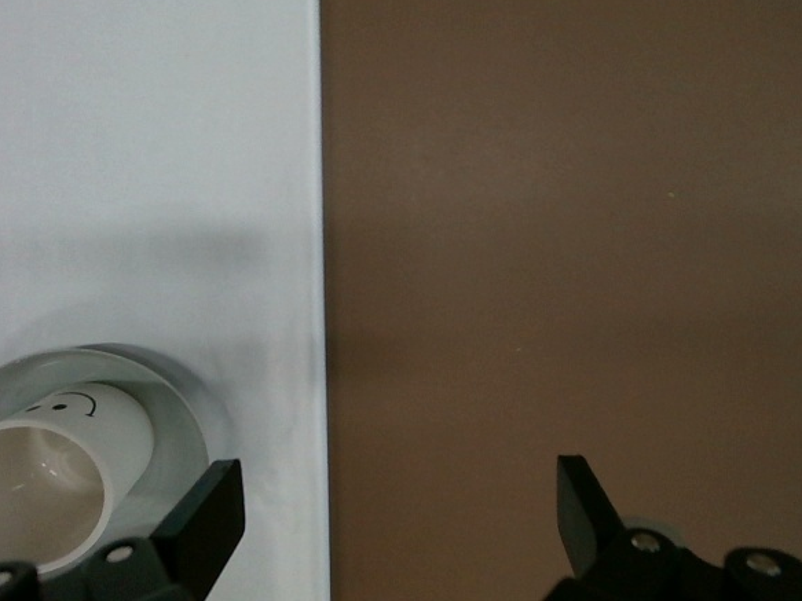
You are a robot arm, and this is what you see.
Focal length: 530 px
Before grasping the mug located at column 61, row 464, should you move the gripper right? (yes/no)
no
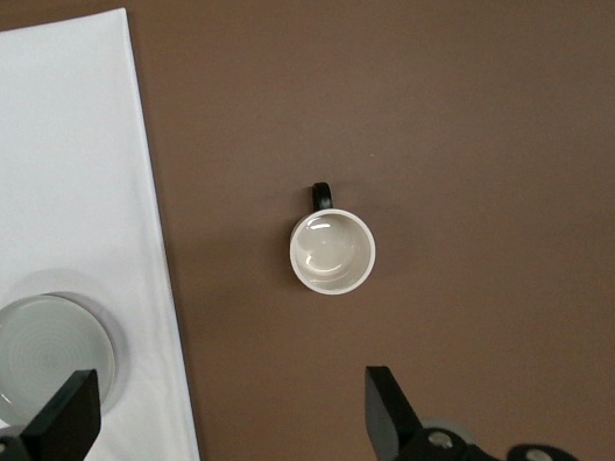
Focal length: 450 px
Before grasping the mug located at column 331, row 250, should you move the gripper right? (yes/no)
yes
